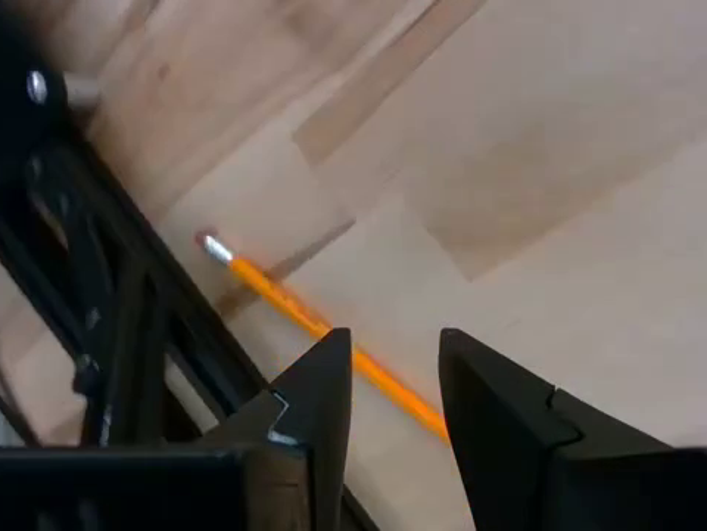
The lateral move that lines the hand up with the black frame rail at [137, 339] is ten centimetres to the left.
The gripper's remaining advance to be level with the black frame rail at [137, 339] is seven centimetres.
